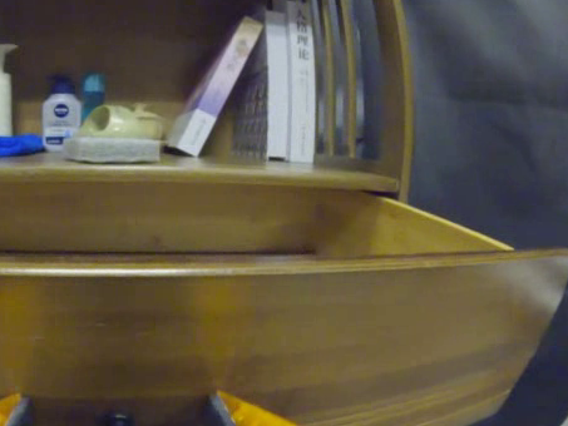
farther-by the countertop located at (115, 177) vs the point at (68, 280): 18.8 centimeters
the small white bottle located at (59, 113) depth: 53.3 centimeters
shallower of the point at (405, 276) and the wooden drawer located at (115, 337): The wooden drawer located at (115, 337)
